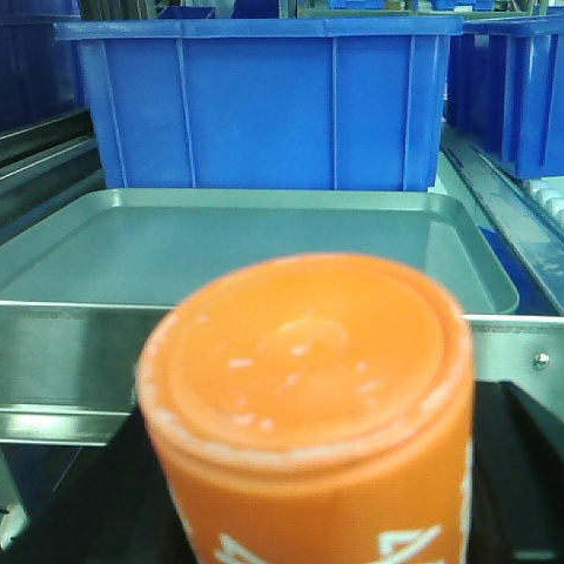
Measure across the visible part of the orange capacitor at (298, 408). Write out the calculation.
Real span ~ 4.3 cm
Edge pixels: (141, 408), (472, 408)
Span in pixels = 472 - 141 = 331 px
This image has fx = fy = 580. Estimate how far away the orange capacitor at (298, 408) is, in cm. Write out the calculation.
Distance from the camera = focal length * real span / span in pixels = 580 * 4.3 / 331 = 7.5 cm
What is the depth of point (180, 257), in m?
0.453
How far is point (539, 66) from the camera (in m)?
0.647
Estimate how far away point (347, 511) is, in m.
0.068
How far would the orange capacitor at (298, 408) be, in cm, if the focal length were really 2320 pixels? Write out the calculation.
Distance from the camera = focal length * real span / span in pixels = 2320 * 4.3 / 331 = 30.1 cm
